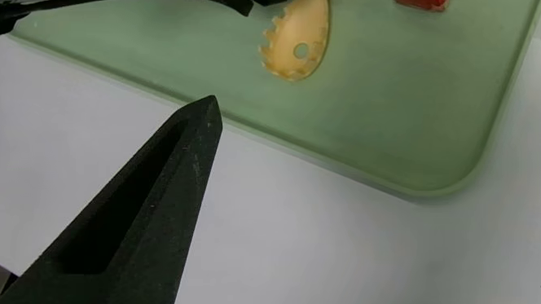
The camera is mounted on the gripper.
From the camera's viewpoint, the farther of the spot at (513, 223) and the spot at (109, 19) is the spot at (109, 19).
From the lens, the spot at (411, 201) is about 28.4cm away.
The spot at (477, 134) is at a depth of 27.5cm.
The estimated depth of the spot at (147, 294) from the camera is 8.5cm.
Comparing the spot at (235, 21) with the spot at (318, 293), the nearer to the camera is the spot at (318, 293).
Measured in 3D, the distance from the spot at (513, 223) to the spot at (235, 21) is 21.7cm.
